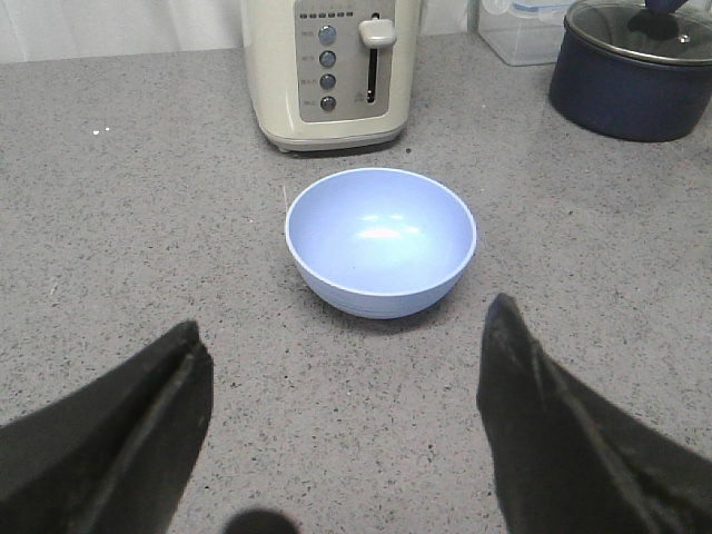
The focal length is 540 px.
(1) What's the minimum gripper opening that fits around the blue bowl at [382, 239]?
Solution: It measures about 127 mm.
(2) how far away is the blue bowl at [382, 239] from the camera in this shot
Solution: Maybe 436 mm.
